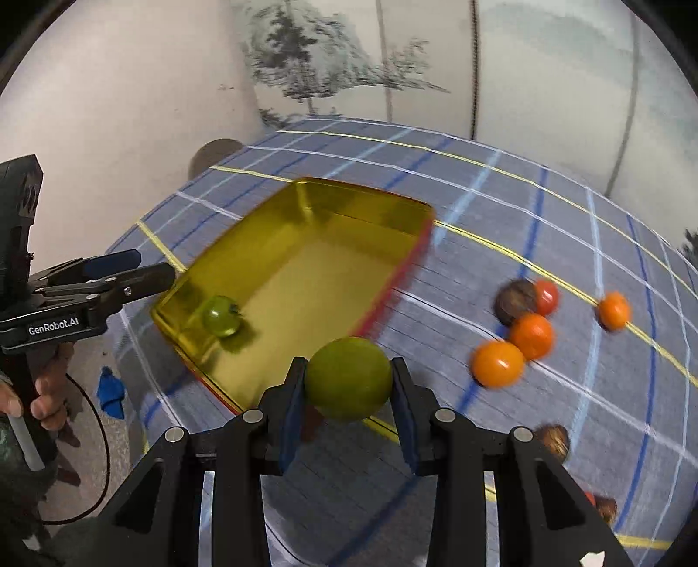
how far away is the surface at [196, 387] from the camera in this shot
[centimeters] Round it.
About 20 cm.
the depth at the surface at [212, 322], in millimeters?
Close to 208 mm.
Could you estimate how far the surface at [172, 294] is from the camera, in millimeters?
It's about 217 mm away.
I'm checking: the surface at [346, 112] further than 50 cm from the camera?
yes
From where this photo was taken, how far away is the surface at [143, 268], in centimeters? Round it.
It's 13 cm away.
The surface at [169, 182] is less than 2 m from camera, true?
yes
